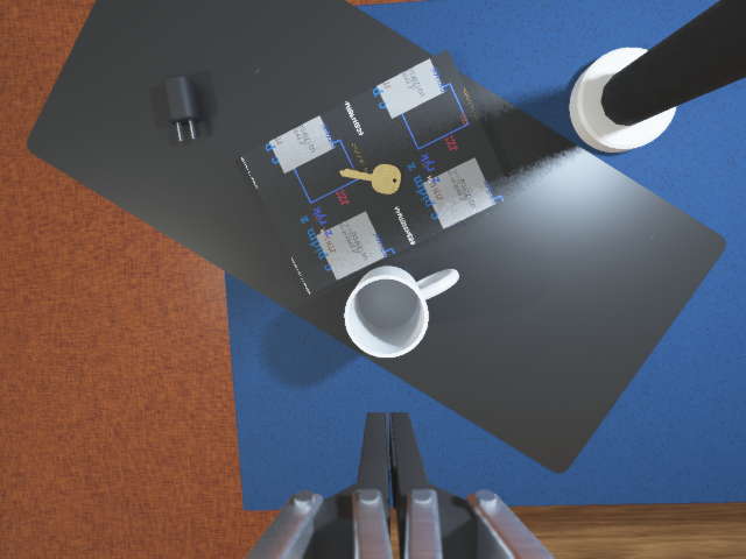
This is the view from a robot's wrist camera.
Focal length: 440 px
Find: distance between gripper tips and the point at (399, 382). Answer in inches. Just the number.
12.0
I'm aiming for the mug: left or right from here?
right
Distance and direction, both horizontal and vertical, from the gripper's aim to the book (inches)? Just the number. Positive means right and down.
(-0.6, -6.1)
